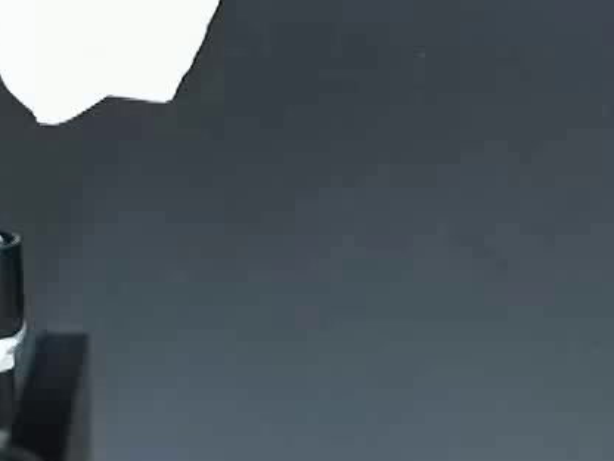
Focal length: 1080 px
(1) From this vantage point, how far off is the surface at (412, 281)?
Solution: 68.6 cm
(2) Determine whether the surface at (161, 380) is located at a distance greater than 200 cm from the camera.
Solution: no
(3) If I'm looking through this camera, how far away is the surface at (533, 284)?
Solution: 70.1 cm
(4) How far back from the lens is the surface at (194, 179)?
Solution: 62.4 cm
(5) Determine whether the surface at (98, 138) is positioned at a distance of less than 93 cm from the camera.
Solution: yes
